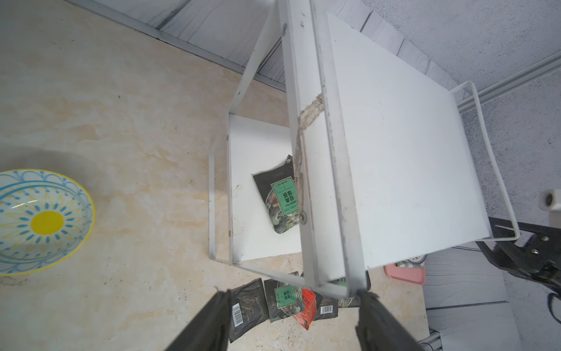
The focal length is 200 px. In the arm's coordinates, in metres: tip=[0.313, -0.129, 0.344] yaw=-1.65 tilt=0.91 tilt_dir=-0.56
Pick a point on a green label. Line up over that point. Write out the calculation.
Green label: at (283, 188)
Spot straight below the gripper: (195, 264)
Error right in the picture ≈ 0.086 m
Error up in the picture ≈ 0.105 m
Picture right, in the arm's axes = (cos(yaw), sin(yaw)) = (cos(-1.65), sin(-1.65)) = (-0.079, -0.997)
Picture up, in the arm's axes = (-sin(yaw), cos(yaw)) = (0.997, -0.079)
Move = error right × picture right + error up × picture up = 0.086 × (-0.079, -0.997) + 0.105 × (0.997, -0.079) = (0.098, -0.094) m
Goal = tip + move = (0.313, -0.129) + (0.098, -0.094) = (0.411, -0.223) m
Distance to move = √(0.098² + (-0.094)²) = 0.136 m
Lined up already (within 0.02 m)? 0.136 ≥ 0.02, so no
